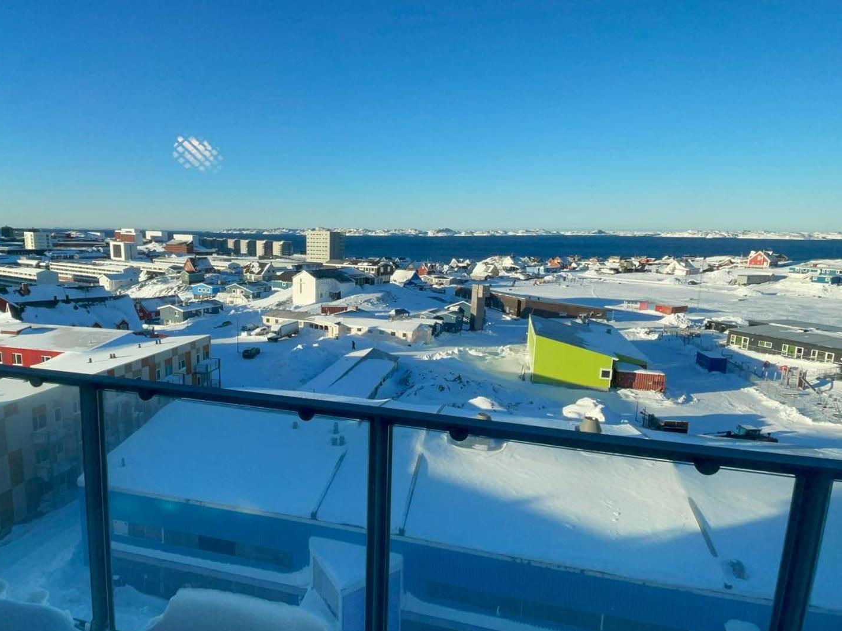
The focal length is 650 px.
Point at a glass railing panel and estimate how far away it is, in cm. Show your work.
Pixel: (580, 556)
Edge pixels: (392, 538), (775, 570)
Size in pixels = √((775 - 392)² + (570 - 538)²) = 384 px
Physical size ≈ 115.4 cm
Distance from the camera = focal length × physical size / size in pixels = 650 × 115.4 / 384 = 195.3 cm
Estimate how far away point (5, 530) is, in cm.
245.2
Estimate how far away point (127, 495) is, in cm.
230.0
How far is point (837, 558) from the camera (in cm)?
168.2
